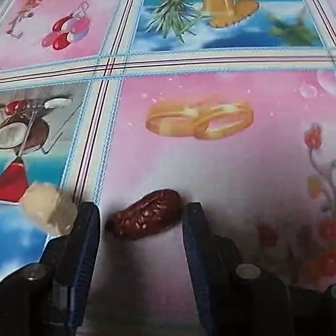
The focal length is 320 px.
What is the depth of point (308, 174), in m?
0.126
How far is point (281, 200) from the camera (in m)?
0.123
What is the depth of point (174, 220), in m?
0.129
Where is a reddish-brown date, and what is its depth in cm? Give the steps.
Pixel: (147, 220)
Edges: (137, 200), (156, 234)
Apparent size = sqrt((156 - 137)^2 + (234 - 200)^2) = 39 px
True size: about 1.6 cm
Distance from the camera = focal length * true size / apparent size = 320 * 1.6 / 39 = 13.1 cm
